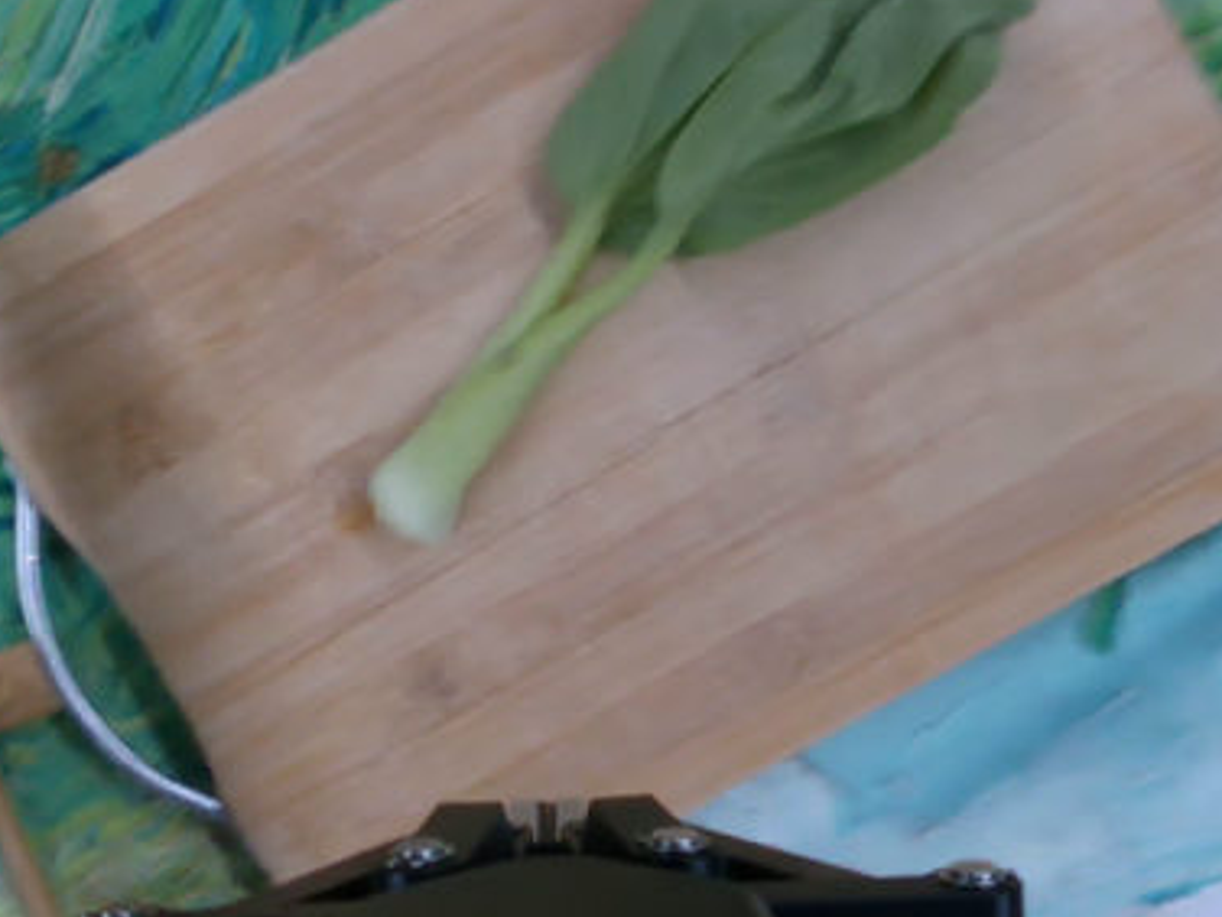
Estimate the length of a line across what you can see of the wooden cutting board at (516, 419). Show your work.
True size ≈ 32.4 cm
Endpoints: (142, 632), (1177, 46)
Size in the image = sqrt((1177 - 142)^2 + (632 - 46)^2) = 1189 px
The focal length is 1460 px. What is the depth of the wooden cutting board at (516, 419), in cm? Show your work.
Distance from the camera = focal length * true size / size in the image = 1460 * 32.4 / 1189 = 39.8 cm
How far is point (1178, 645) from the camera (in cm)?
42.1
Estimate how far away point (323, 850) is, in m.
0.41
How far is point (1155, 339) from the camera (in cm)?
39.9
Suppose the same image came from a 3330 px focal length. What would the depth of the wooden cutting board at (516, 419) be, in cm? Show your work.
Distance from the camera = focal length * true size / size in the image = 3330 * 32.4 / 1189 = 90.7 cm
